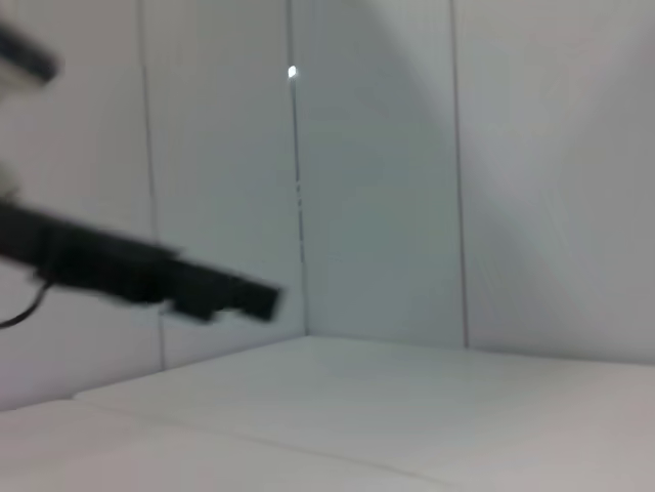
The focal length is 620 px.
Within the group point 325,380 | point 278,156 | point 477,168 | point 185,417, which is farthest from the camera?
point 278,156

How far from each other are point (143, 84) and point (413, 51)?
1.607 ft

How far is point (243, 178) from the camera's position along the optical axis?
1200mm

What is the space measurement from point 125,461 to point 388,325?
2.184 ft

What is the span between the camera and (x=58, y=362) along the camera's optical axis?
927 millimetres

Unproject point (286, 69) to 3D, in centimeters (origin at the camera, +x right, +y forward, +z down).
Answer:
(-10.0, 129.4, -37.1)

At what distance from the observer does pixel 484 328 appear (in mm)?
1110

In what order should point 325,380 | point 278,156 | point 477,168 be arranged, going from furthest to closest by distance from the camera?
point 278,156
point 477,168
point 325,380

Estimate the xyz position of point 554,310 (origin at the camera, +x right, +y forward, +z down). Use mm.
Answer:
(366, 1038, 104)

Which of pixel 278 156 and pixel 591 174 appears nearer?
pixel 591 174

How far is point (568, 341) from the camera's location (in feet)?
3.370

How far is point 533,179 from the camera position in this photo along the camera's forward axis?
1.048 metres

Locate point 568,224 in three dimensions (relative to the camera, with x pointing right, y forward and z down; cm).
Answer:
(38.3, 101.9, -3.7)

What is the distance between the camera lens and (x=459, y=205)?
1.125 m

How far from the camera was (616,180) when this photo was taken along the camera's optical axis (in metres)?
0.976

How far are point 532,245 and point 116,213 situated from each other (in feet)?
2.261

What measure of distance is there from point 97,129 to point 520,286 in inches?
29.11

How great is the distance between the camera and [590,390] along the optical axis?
2.743 feet

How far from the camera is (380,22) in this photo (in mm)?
1199

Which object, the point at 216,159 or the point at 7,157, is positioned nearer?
the point at 7,157

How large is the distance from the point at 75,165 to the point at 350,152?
0.525m

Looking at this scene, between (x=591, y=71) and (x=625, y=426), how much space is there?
0.571 m

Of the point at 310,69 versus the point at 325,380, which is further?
the point at 310,69
